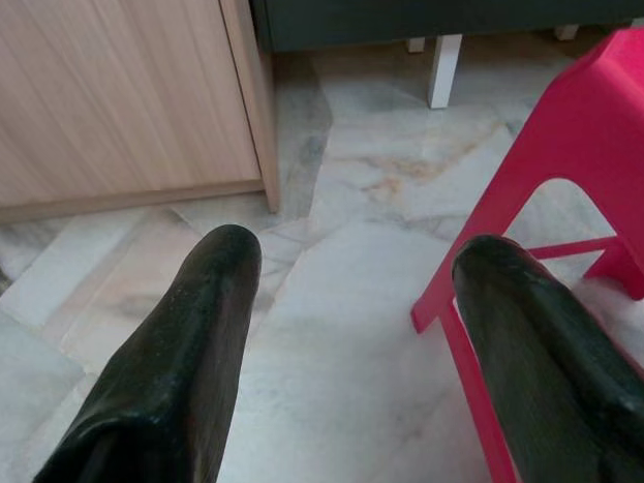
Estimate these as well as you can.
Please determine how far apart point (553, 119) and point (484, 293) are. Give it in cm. 24.6 cm
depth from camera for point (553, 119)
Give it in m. 0.277 m
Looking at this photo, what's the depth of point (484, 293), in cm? 8.6 cm
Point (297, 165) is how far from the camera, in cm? 82.4 cm
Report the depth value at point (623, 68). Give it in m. 0.234 m
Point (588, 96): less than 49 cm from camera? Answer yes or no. yes
